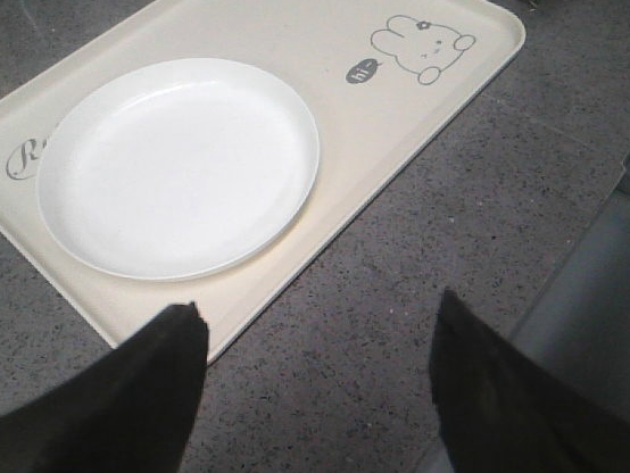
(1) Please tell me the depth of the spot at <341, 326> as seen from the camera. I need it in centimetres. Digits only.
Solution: 31.9
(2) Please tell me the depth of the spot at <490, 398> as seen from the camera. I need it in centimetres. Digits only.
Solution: 9.2
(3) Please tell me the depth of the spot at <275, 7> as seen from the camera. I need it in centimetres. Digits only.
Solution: 47.2
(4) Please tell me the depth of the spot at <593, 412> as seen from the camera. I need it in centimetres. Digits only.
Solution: 7.9
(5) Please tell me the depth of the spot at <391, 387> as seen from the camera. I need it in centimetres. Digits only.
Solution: 30.0
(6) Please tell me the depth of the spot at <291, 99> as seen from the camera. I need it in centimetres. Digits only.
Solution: 39.0
